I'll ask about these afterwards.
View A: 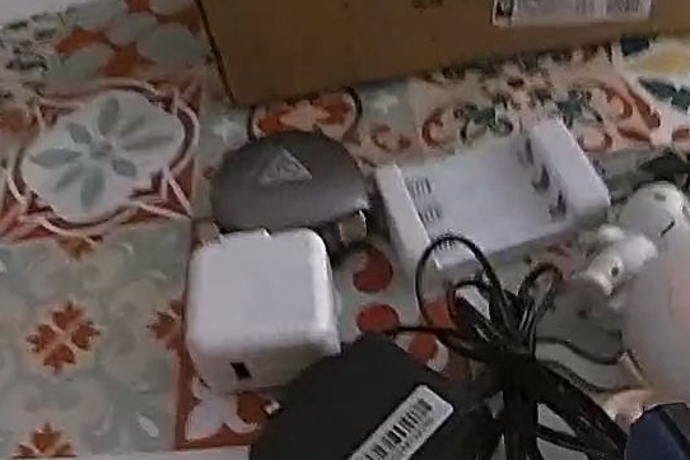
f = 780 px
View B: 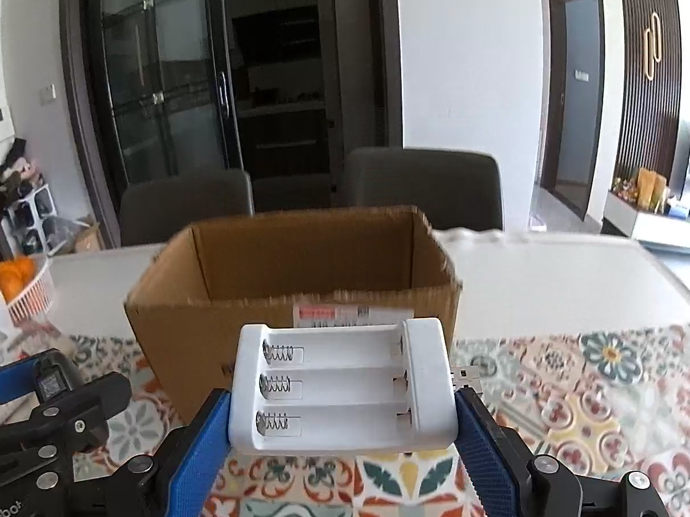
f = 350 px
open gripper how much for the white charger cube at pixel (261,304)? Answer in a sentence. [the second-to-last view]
A gripper closing on the white charger cube at pixel (261,304) needs an opening of about 1.8 inches.
